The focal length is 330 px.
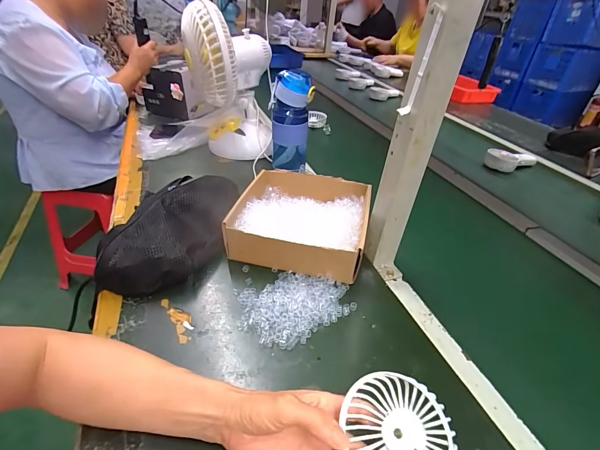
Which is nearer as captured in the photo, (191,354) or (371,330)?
(191,354)

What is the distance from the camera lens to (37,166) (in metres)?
1.032

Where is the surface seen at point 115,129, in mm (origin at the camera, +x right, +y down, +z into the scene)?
(-643, -332, 1145)

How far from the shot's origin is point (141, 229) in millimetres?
465

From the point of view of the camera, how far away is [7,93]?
3.089 ft

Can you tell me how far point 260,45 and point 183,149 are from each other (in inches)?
12.11

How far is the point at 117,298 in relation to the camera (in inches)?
17.88

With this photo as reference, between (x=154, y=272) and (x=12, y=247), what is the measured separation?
158.9cm

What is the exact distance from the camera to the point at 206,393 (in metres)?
0.307

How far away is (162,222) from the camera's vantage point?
0.483m

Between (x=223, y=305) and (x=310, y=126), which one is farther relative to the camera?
(x=310, y=126)

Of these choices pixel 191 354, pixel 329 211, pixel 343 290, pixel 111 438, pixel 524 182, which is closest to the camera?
pixel 111 438

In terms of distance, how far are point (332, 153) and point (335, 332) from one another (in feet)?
2.218

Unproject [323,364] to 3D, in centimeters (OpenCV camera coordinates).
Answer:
(2.8, 16.7, 39.2)

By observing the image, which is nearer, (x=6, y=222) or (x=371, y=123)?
(x=371, y=123)

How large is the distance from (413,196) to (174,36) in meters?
2.286

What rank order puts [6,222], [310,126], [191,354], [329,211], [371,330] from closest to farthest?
1. [191,354]
2. [371,330]
3. [329,211]
4. [310,126]
5. [6,222]

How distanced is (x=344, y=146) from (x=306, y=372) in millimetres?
753

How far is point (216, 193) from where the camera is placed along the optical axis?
570mm

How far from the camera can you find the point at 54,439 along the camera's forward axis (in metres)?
0.935

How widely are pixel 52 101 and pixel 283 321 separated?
0.949m

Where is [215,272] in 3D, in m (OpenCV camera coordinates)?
(-0.127, 0.072, 0.493)

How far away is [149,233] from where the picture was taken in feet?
1.516
